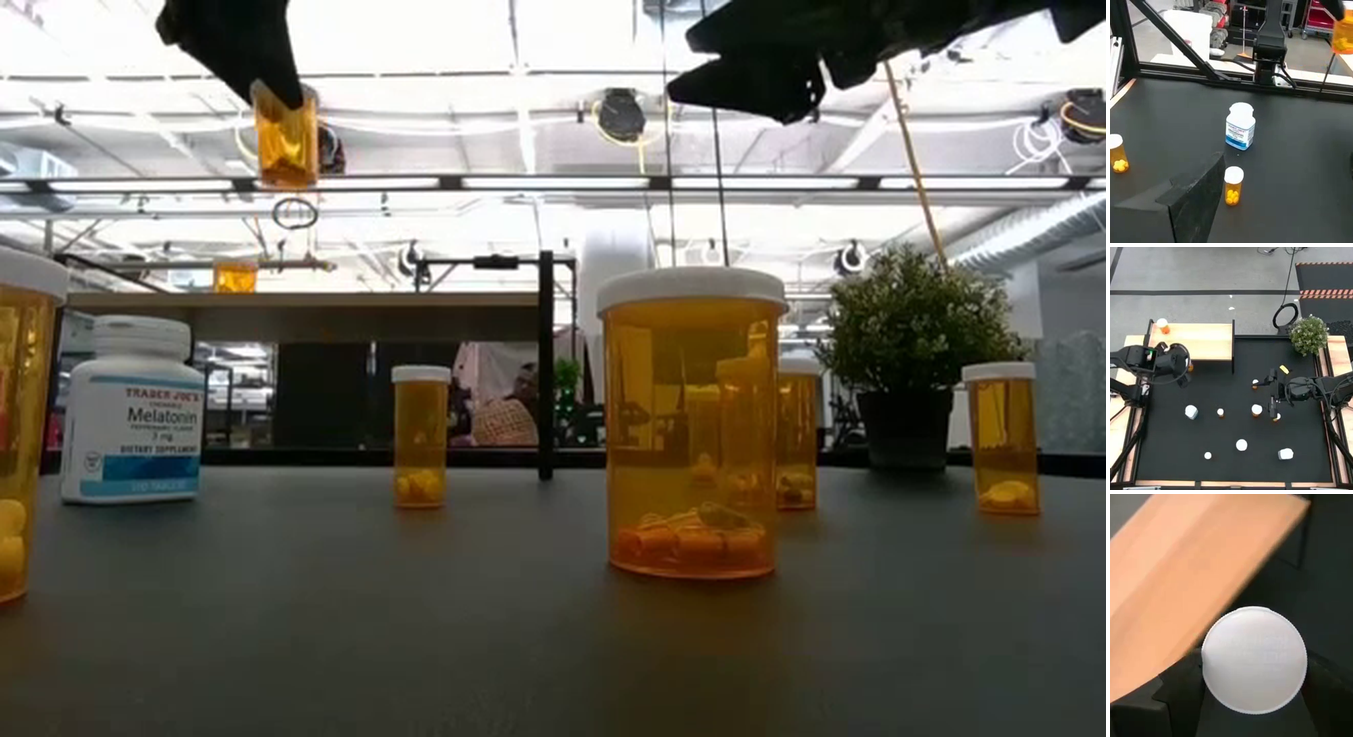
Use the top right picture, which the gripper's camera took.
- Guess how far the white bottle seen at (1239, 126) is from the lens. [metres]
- 0.398 m or so.
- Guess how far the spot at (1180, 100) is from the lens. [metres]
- 0.557 m or so.
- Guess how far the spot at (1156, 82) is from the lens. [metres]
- 0.618 m or so.
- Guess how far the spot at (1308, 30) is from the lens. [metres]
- 4.072 m or so.
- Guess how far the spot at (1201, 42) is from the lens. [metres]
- 2.277 m or so.
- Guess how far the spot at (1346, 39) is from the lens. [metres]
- 0.287 m or so.
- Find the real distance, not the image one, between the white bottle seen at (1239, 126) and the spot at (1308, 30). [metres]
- Roughly 4.347 m.
